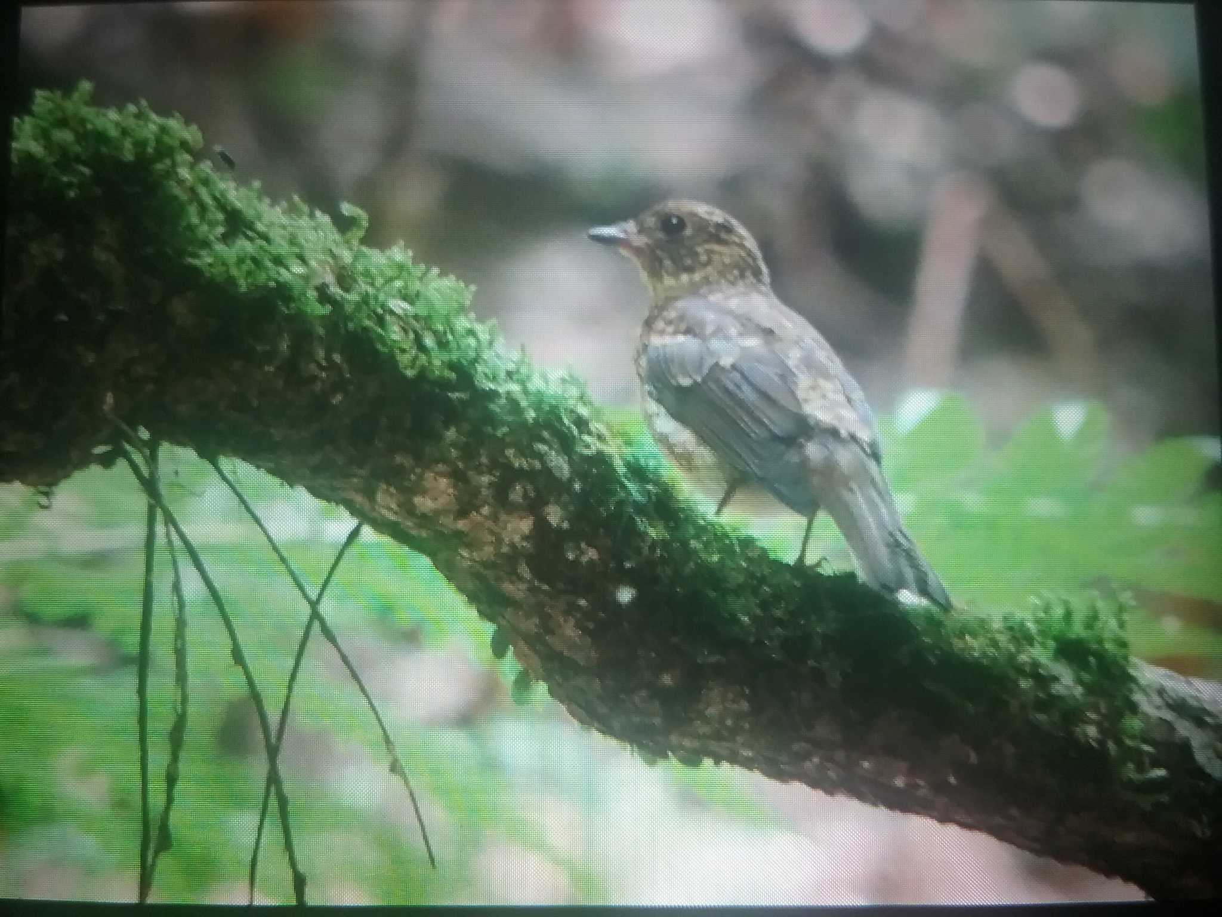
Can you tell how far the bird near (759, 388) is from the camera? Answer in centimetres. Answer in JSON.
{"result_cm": 38}
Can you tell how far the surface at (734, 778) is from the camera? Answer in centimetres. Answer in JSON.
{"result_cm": 40}
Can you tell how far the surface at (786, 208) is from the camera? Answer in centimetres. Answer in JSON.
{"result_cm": 43}
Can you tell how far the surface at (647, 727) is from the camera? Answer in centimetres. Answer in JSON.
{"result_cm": 38}
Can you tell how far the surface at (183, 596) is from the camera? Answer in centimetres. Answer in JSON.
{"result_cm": 40}
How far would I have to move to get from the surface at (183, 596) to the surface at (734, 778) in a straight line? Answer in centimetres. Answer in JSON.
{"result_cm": 15}
